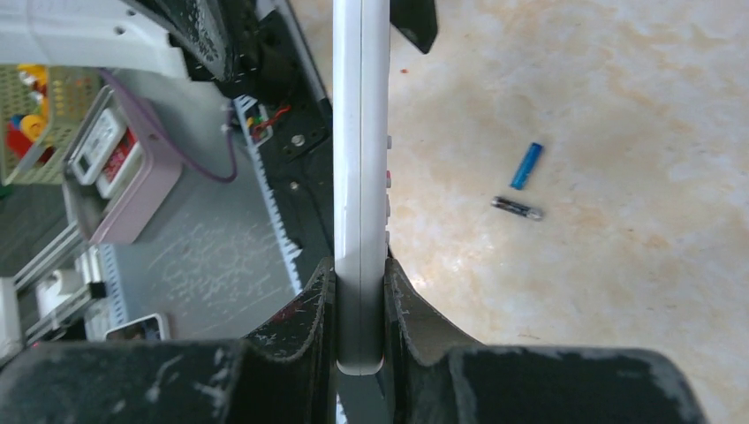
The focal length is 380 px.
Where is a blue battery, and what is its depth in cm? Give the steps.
Pixel: (534, 150)
Edge pixels: (515, 188), (537, 143)
Size in pixels = √((537 − 515)² + (188 − 143)²) = 50 px
True size ≈ 4.2 cm
Depth = focal length × true size ÷ size in pixels = 380 × 4.2 ÷ 50 = 31.9 cm
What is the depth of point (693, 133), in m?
0.283
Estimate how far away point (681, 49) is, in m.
0.290
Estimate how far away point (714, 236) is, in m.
0.273
